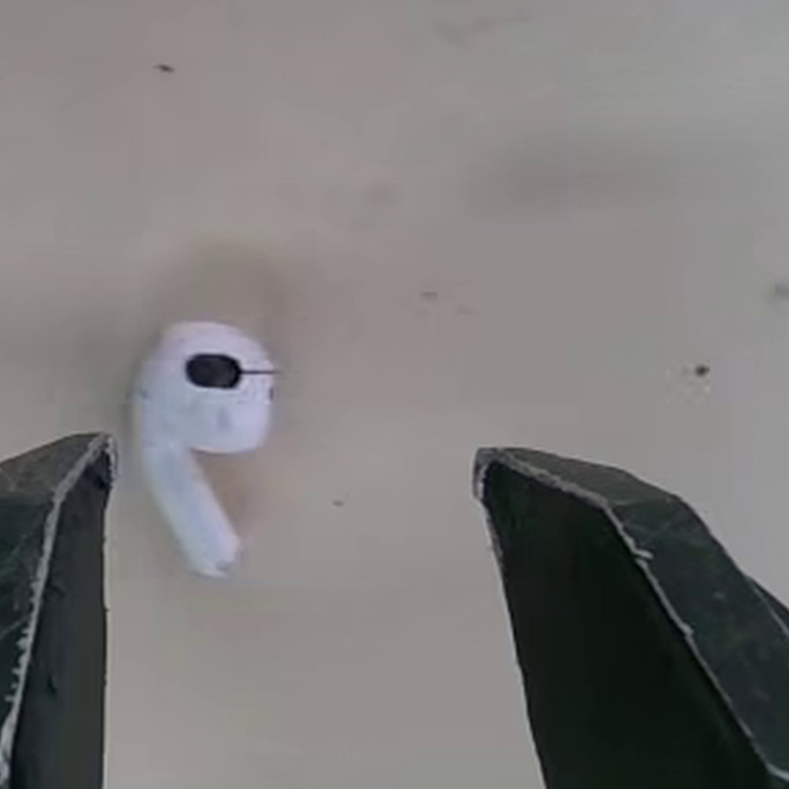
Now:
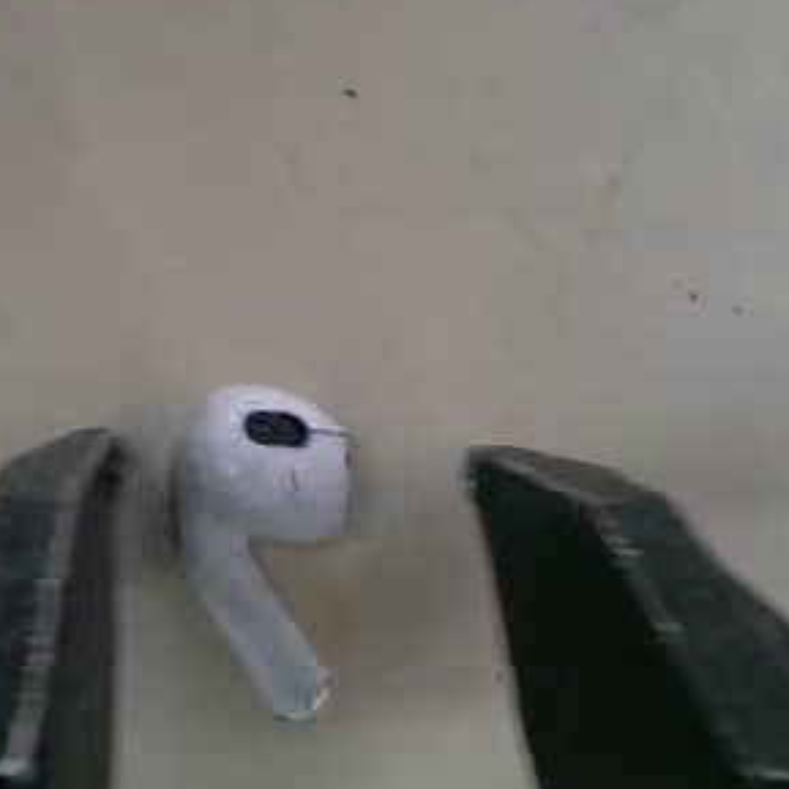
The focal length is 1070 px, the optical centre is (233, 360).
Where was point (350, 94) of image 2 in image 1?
[151, 82]
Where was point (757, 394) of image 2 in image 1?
[442, 397]
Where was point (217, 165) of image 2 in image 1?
[19, 129]
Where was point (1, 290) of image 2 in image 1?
out of view
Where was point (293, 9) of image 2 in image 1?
out of view
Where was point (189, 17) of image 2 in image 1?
out of view
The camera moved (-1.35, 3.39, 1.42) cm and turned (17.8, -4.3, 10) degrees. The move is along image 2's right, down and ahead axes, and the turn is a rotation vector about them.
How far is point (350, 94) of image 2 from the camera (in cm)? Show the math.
Match in image 1: (151, 82)
Lens distortion: small
Corrected for the turn = (151, 82) rotated by (-17.8, 4.3, -10) degrees = (216, 430)
Shift in y = 430 - 94 = 336 px
Pixels from centre = 430 - 360 = 70 px
Depth = (focal length * move down - pixels from centre * move ahead) / shift = (1070 * 3.39 - 70 * 1.42) / 336 = (3627.3 - 99.4) / 336 = 3527.9 / 336 = 10.5 cm
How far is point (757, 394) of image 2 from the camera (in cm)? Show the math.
Match in image 1: (442, 397)
Lens distortion: small
Corrected for the turn = (442, 397) rotated by (-17.8, 4.3, -10) degrees = (575, 699)
Shift in y = 699 - 394 = 305 px
Pixels from centre = 699 - 360 = 339 px
Depth = (focal length * move down - pixels from centre * move ahead) / shift = (1070 * 3.39 - 339 * 1.42) / 305 = (3627.3 - 481.38) / 305 = 3145.92 / 305 = 10.3 cm
